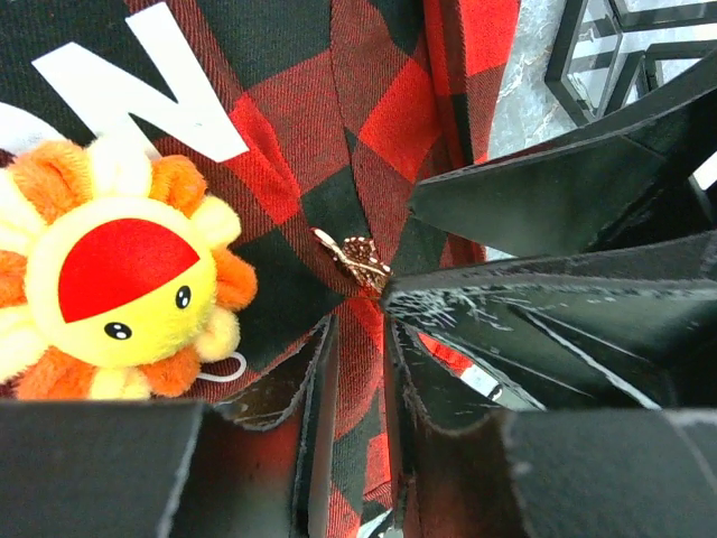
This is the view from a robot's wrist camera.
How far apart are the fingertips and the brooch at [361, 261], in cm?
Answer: Roughly 2.5 centimeters.
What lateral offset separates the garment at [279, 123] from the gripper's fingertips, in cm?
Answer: 2.5 centimeters to the left.
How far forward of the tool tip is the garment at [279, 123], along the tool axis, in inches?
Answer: Roughly 1.6 inches.
